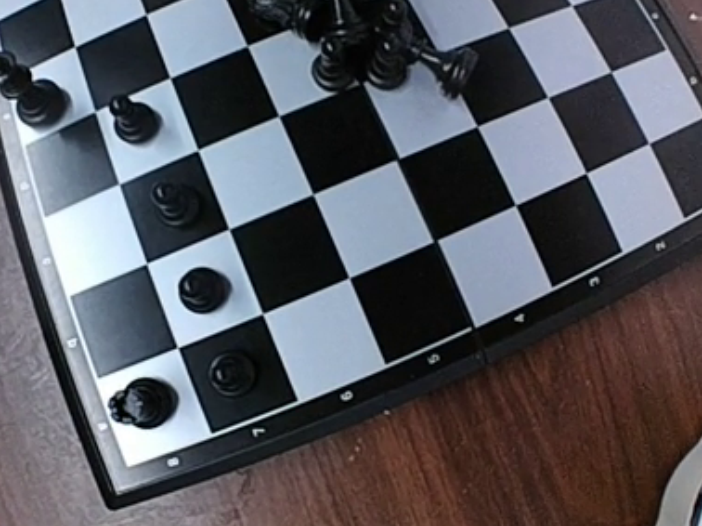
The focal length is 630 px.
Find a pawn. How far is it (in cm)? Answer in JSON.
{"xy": [329, 71], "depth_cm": 21.9}
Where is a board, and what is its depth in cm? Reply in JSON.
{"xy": [400, 235], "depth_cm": 21.2}
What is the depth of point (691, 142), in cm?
20.7
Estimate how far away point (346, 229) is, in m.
0.215
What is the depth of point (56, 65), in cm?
23.9
